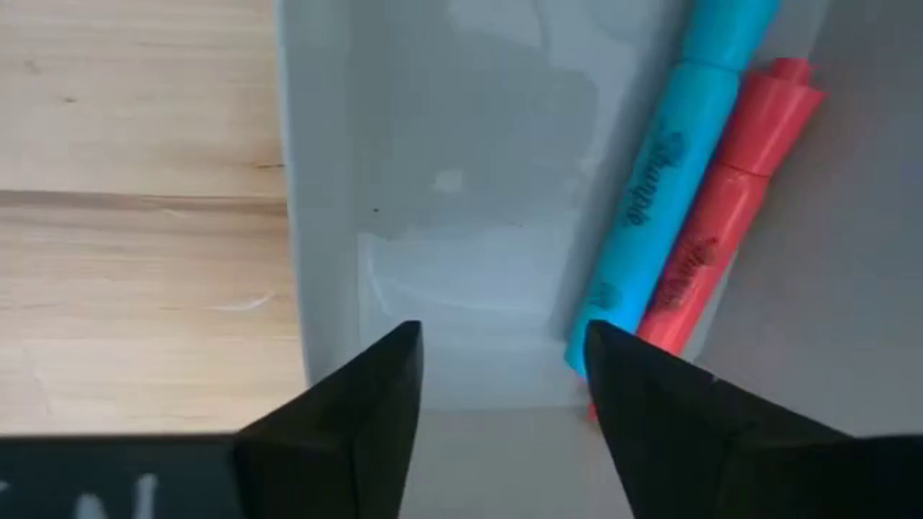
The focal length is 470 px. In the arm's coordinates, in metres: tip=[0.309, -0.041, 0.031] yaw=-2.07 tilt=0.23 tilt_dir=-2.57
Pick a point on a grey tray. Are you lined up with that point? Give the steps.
Grey tray: pixel (433, 216)
Going straight down, the gripper lands at: (474, 272)
Gap right in the image ≈ -0.011 m
Gap up in the image ≈ 0.019 m
Image right, in the arm's axes = (cos(yaw), sin(yaw)) = (cos(-2.07), sin(-2.07)) = (-0.479, -0.878)
Image up, in the arm's axes = (-sin(yaw), cos(yaw)) = (0.878, -0.479)
Move = gap right × image right + gap up × image up = -0.011 × (-0.479, -0.878) + 0.019 × (0.878, -0.479) = (0.022, 0.001) m
Goal = tip + move = (0.309, -0.041) + (0.022, 0.001) = (0.331, -0.040) m
Distance to move = √(0.022² + 0.001²) = 0.022 m
Lined up (within 0.02 m)? 0.022 ≥ 0.02, so no
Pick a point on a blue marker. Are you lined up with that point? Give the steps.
Blue marker: pixel (664, 188)
Going straight down, the gripper lands at: (474, 272)
Gap right in the image ≈ 0.048 m
Gap up in the image ≈ 0.029 m
Image right, in the arm's axes = (cos(yaw), sin(yaw)) = (cos(-2.07), sin(-2.07)) = (-0.479, -0.878)
Image up, in the arm's axes = (-sin(yaw), cos(yaw)) = (0.878, -0.479)
Move = gap right × image right + gap up × image up = 0.048 × (-0.479, -0.878) + 0.029 × (0.878, -0.479) = (0.002, -0.056) m
Goal = tip + move = (0.309, -0.041) + (0.002, -0.056) = (0.311, -0.097) m
Distance to move = √(0.002² + (-0.056)²) = 0.056 m
Lined up (within 0.02 m)? 0.056 ≥ 0.02, so no
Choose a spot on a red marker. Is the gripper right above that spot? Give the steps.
Red marker: pixel (721, 216)
Going straight down, the gripper lands at: (474, 272)
Gap right in the image ≈ 0.066 m
Gap up in the image ≈ 0.020 m
Image right, in the arm's axes = (cos(yaw), sin(yaw)) = (cos(-2.07), sin(-2.07)) = (-0.479, -0.878)
Image up, in the arm's axes = (-sin(yaw), cos(yaw)) = (0.878, -0.479)
Move = gap right × image right + gap up × image up = 0.066 × (-0.479, -0.878) + 0.020 × (0.878, -0.479) = (-0.014, -0.068) m
Goal = tip + move = (0.309, -0.041) + (-0.014, -0.068) = (0.295, -0.109) m
Distance to move = √((-0.014)² + (-0.068)²) = 0.069 m
Lined up (within 0.02 m)? 0.069 ≥ 0.02, so no
